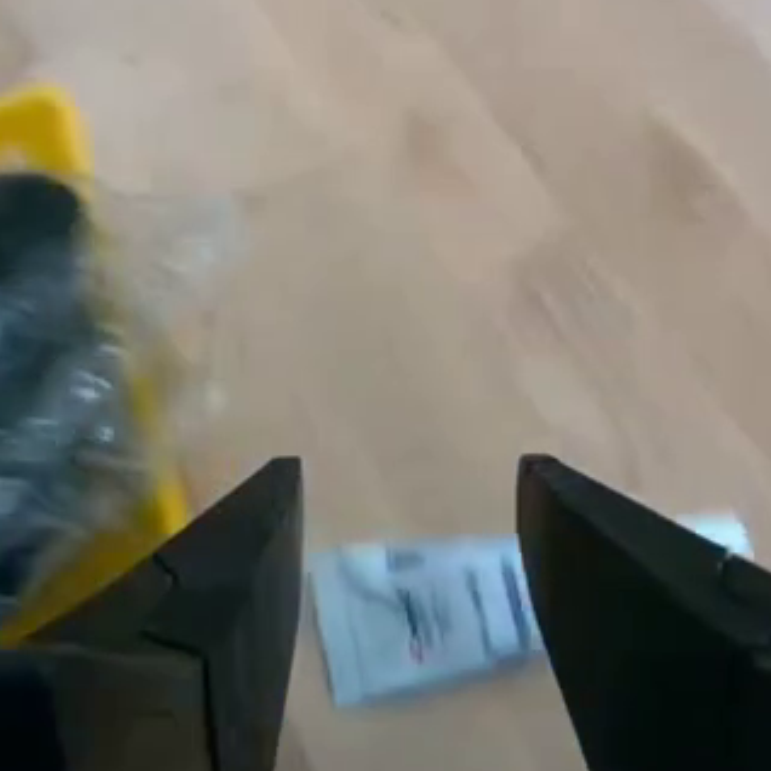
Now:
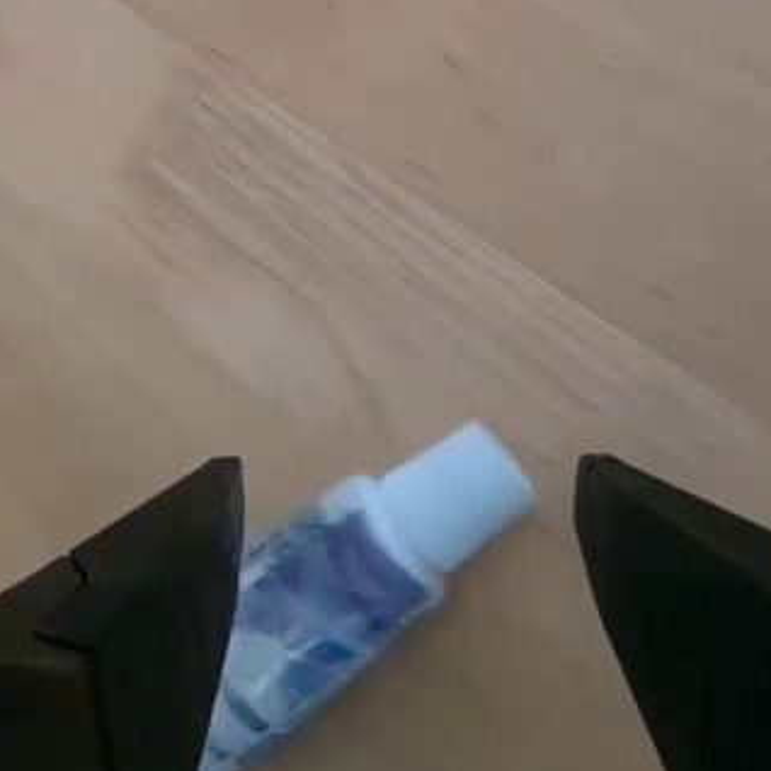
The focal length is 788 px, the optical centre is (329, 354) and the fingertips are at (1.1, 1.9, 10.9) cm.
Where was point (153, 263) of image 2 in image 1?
[512, 335]
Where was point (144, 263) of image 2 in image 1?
[505, 331]
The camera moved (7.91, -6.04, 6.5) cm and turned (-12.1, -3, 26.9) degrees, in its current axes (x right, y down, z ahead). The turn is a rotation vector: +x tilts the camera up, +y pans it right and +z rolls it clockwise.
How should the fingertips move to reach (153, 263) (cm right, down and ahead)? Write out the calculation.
In image 1: (512, 335)
Lens distortion: small
Corrected for the turn = (512, 335) rotated by (12.1, 3, -26.9) degrees = (493, 74)
Disparity in x = 493 - 153 = 340 px
Pixels from centre = 493 - 329 = 164 px
Depth = (focal length × move right - pixels from centre × move ahead) / disparity = (788 × 7.91 - 164 × 6.5) / 340 = (6233.08 - 1066) / 340 = 5167.08 / 340 = 15.2 cm
Right of the camera = (x - centre x) × depth / focal length = (153 - 329) × 15.2 / 788 = -3.4 cm
Down from the camera = (y - centre y) × depth / focal length = (263 - 354) × 15.2 / 788 = -1.8 cm
Offset = (right, down, depth) - fingertips = (-3.4, -1.8, 15.2) - (1.1, 1.9, 10.9) = (-4.5, -3.7, 4.3) cm
Between the fingers? no
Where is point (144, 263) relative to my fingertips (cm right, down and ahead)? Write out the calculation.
In image 1: (505, 331)
Lens distortion: small
Corrected for the turn = (505, 331) rotated by (12.1, 3, -26.9) degrees = (484, 73)
Disparity in x = 484 - 144 = 340 px
Pixels from centre = 484 - 329 = 155 px
Depth = (focal length × move right - pixels from centre × move ahead) / disparity = (788 × 7.91 - 155 × 6.5) / 340 = (6233.08 - 1007.5) / 340 = 5225.58 / 340 = 15.4 cm
Right of the camera = (x - centre x) × depth / focal length = (144 - 329) × 15.4 / 788 = -3.6 cm
Down from the camera = (y - centre y) × depth / focal length = (263 - 354) × 15.4 / 788 = -1.8 cm
Offset = (right, down, depth) - fingertips = (-3.6, -1.8, 15.4) - (1.1, 1.9, 10.9) = (-4.7, -3.7, 4.5) cm
Between the fingers? no
